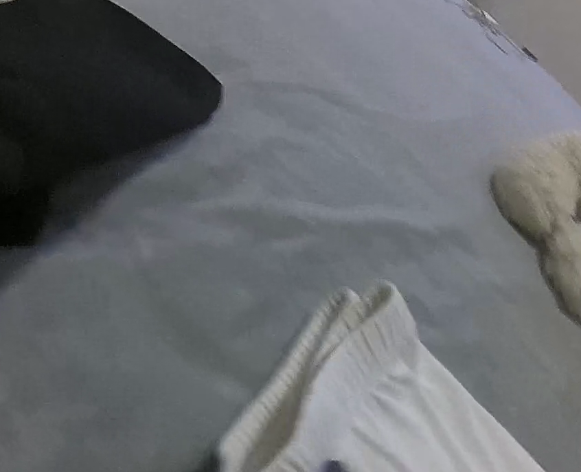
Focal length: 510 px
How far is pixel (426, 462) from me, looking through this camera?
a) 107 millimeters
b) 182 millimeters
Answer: b) 182 millimeters
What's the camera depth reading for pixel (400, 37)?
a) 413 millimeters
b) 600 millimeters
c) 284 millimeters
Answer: b) 600 millimeters
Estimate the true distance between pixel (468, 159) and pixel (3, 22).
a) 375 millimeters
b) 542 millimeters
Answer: a) 375 millimeters
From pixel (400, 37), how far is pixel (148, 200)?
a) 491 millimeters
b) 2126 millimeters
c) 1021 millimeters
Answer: a) 491 millimeters
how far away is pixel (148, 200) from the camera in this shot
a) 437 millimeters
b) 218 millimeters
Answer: b) 218 millimeters
